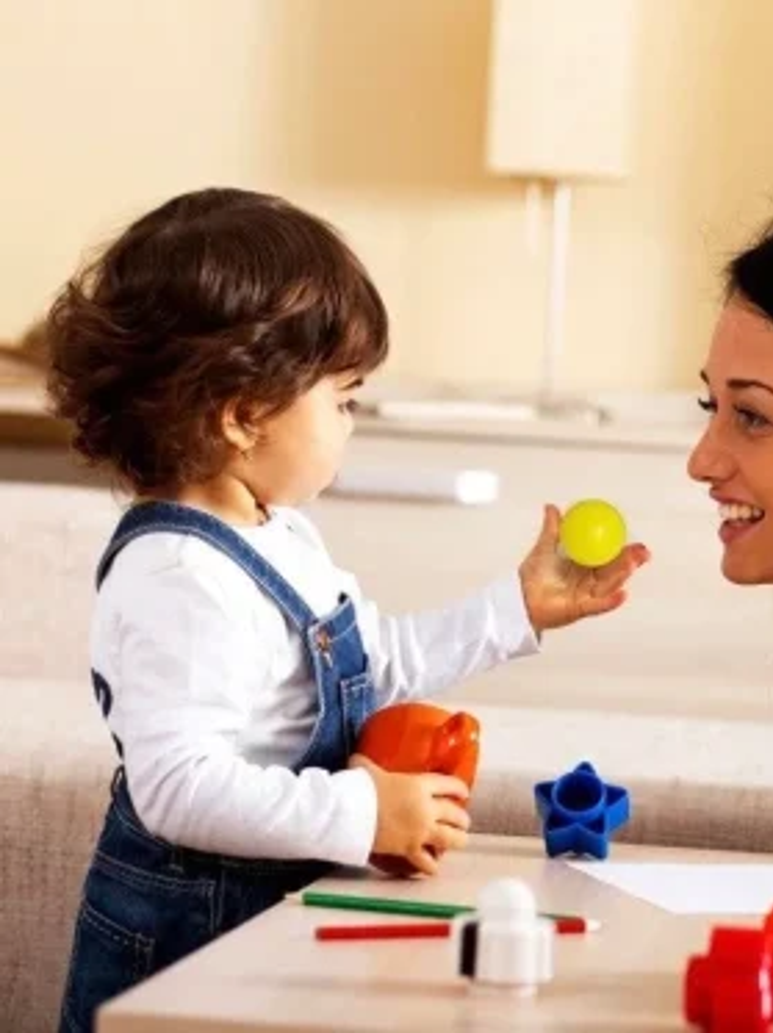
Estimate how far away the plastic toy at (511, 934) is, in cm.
210.8
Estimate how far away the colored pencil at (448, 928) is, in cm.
223.5
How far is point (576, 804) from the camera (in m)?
2.559
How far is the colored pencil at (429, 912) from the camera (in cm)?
230.5
